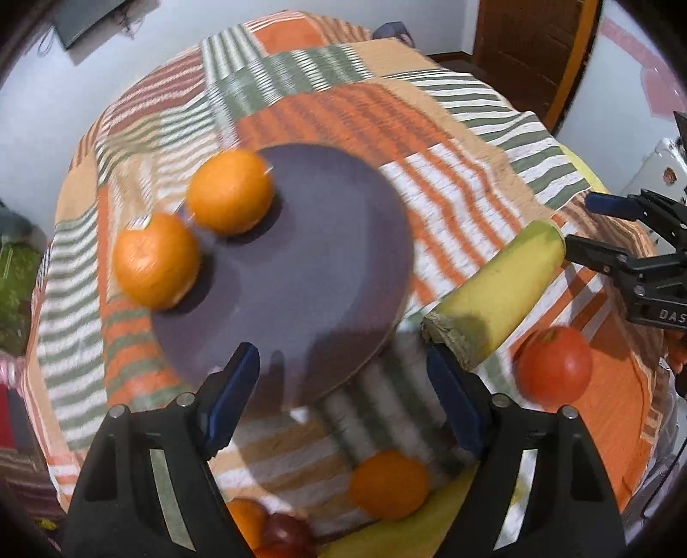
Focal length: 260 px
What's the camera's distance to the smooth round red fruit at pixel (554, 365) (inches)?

4

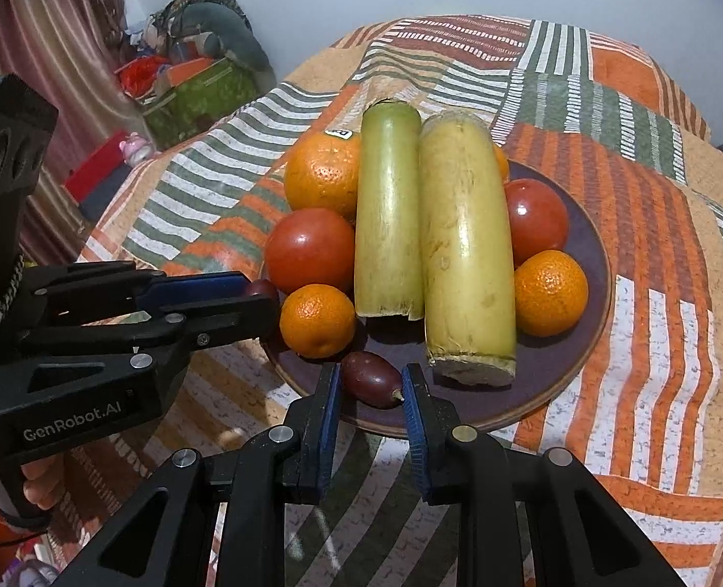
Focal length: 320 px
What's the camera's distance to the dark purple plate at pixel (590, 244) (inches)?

5

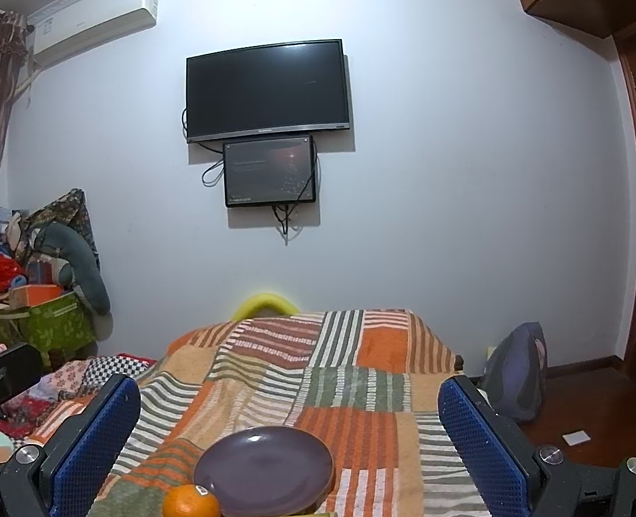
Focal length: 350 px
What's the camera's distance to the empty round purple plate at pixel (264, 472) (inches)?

17

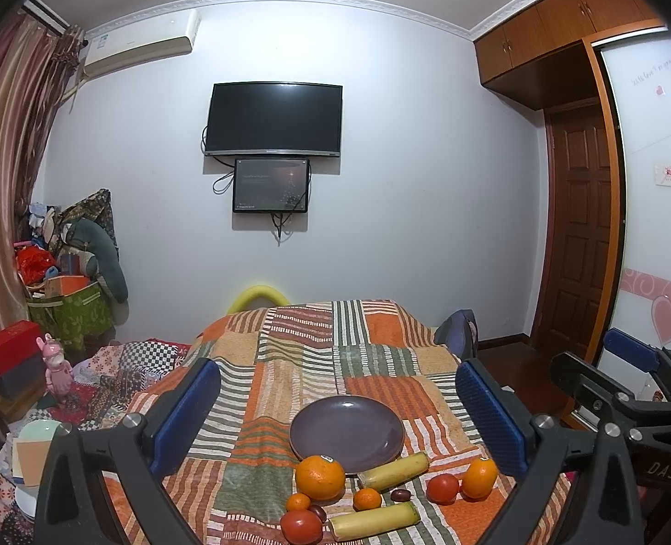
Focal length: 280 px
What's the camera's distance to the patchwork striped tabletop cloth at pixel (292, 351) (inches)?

27

